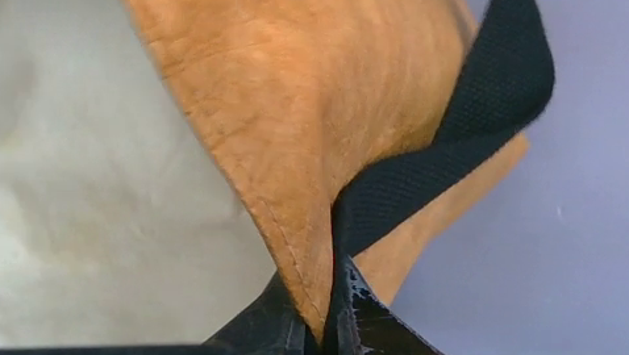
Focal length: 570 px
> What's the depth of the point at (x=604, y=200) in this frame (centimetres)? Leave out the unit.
35.6
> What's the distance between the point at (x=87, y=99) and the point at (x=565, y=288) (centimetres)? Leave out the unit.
31.6
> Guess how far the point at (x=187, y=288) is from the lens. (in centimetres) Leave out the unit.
27.5
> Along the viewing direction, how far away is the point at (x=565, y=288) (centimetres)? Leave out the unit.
37.9
